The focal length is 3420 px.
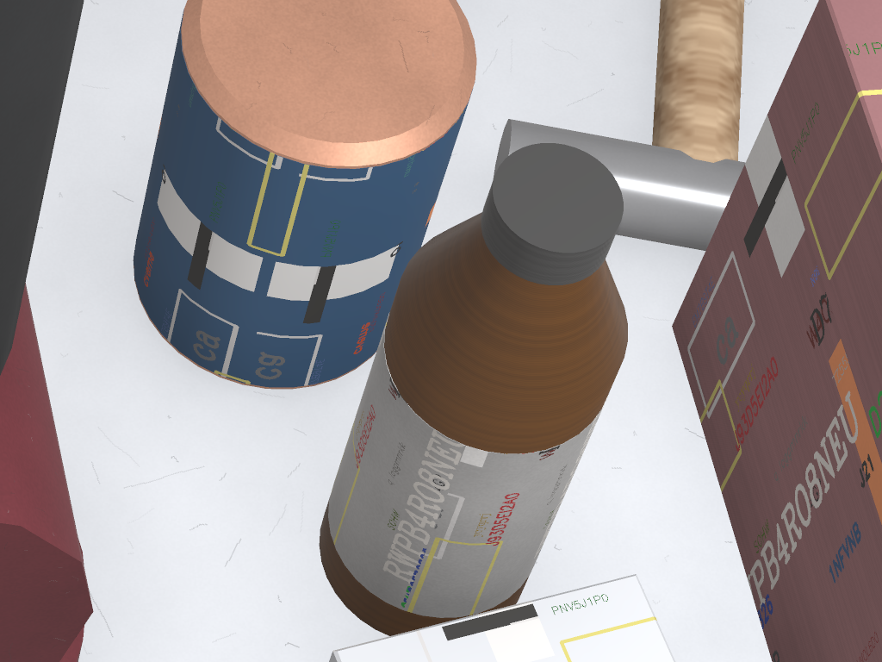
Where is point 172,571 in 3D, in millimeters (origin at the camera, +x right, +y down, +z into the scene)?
(-69, 62, 877)

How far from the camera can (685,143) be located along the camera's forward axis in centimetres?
95.5

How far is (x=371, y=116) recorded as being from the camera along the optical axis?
2.723ft

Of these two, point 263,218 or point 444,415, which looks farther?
point 263,218

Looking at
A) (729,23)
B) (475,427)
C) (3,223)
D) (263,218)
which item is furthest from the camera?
(729,23)

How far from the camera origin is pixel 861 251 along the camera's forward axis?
817mm

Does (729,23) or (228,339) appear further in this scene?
(729,23)

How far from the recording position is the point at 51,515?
71.7 centimetres

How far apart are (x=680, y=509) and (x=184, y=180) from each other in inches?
6.51

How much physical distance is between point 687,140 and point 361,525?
0.556 ft

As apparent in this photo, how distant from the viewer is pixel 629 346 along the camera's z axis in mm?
943

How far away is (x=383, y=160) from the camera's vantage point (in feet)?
2.716

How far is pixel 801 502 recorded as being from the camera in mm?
867

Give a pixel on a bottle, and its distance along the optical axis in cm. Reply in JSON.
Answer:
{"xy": [480, 398], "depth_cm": 78.6}

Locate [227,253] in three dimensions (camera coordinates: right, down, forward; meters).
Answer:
(-0.054, -0.019, 0.863)

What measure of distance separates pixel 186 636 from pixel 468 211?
160 mm

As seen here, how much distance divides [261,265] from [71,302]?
3.03 inches

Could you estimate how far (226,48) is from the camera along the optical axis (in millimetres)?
833
